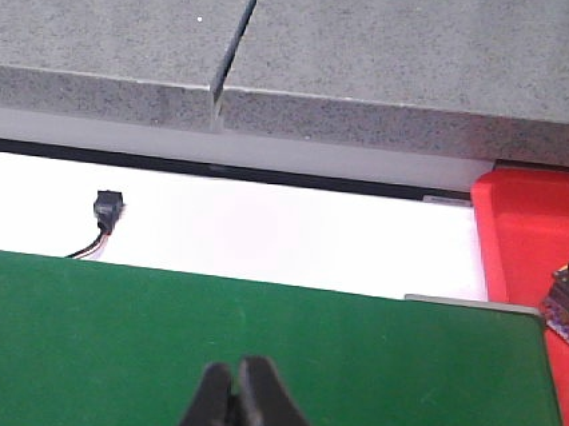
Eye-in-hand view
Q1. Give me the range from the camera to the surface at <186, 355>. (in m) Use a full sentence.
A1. From where the picture was taken, the surface at <186, 355> is about 0.349 meters away.

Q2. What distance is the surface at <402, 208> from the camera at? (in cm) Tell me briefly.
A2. The surface at <402, 208> is at a depth of 55.2 centimeters.

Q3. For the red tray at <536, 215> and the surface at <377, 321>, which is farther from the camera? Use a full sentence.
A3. Comparing how far the red tray at <536, 215> and the surface at <377, 321> are from the camera, the farther is the red tray at <536, 215>.

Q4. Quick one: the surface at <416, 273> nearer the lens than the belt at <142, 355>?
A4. no

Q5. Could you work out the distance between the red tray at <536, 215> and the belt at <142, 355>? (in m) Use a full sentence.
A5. Between the red tray at <536, 215> and the belt at <142, 355>, the distance is 0.346 meters.

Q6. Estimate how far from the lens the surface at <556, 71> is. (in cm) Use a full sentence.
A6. The camera is separated from the surface at <556, 71> by 53.6 centimeters.

